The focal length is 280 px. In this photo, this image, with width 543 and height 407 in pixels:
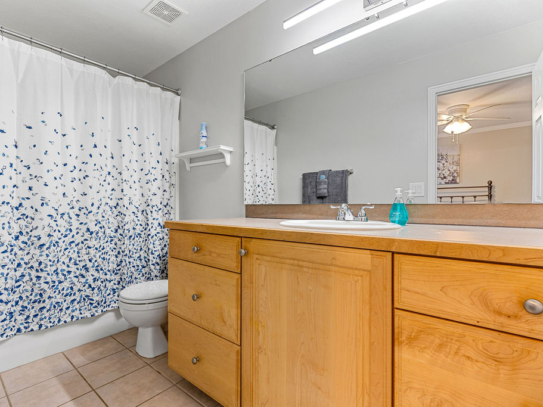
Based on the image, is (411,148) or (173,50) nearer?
(411,148)

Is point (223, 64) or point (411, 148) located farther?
point (223, 64)

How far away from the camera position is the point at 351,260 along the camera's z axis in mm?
881

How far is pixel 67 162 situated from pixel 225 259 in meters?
1.41

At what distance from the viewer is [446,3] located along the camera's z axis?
4.08 ft

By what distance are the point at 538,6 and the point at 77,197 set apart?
8.38 feet

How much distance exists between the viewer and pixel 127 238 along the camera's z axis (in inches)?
84.7

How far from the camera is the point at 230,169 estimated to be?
6.94 feet

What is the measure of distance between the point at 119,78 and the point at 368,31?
5.79 feet

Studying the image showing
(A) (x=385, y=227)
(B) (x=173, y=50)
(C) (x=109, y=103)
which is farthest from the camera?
(B) (x=173, y=50)

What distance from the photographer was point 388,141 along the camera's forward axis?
1.39 m

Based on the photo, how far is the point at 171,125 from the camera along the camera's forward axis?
2468mm

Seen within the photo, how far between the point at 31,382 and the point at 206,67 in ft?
7.65

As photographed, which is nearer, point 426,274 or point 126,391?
point 426,274

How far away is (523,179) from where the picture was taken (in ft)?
3.60

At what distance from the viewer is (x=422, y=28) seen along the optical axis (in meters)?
1.30

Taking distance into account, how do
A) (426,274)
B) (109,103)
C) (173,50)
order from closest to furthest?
(426,274) < (109,103) < (173,50)

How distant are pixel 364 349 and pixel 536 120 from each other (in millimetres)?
1062

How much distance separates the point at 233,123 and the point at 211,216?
74cm

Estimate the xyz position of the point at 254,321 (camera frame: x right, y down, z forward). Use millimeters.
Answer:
(-67, 471, 1136)

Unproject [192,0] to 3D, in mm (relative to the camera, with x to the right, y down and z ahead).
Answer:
(-516, -1328, 1865)

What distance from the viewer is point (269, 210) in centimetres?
188

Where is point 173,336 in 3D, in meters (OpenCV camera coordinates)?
(-0.52, 0.70, 1.51)
